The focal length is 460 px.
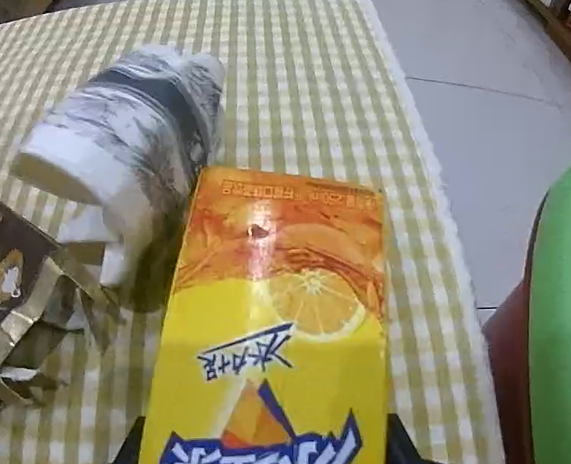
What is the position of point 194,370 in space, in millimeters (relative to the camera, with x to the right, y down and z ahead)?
(-20, 30, 97)

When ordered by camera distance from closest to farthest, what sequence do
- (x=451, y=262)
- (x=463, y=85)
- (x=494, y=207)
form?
1. (x=451, y=262)
2. (x=494, y=207)
3. (x=463, y=85)

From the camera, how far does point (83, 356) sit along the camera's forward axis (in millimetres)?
130

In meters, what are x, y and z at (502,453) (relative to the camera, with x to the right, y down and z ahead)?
(0.069, 0.066, 0.119)

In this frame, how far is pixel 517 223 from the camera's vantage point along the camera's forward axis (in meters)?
0.76

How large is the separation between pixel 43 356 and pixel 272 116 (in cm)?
13.7

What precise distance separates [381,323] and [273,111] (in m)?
0.13

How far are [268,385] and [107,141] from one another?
69 mm

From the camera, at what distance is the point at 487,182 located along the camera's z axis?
809mm

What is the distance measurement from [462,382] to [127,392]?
0.345ft

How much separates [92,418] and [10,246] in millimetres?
61

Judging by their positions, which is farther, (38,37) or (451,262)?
(38,37)

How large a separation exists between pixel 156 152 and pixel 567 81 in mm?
1387

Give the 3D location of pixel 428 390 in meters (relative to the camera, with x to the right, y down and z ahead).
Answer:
(0.045, 0.048, 0.131)

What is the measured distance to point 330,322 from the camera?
0.347 feet

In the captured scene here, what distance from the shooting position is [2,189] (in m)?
0.17

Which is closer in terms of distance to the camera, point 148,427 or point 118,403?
point 148,427

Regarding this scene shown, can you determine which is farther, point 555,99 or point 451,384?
point 555,99

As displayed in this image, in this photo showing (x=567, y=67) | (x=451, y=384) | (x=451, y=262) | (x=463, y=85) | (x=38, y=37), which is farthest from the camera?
(x=567, y=67)

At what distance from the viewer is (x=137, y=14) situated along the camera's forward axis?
0.847 ft

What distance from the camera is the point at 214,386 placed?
0.10 metres

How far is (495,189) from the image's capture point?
2.627 ft

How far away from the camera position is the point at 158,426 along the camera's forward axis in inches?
3.51
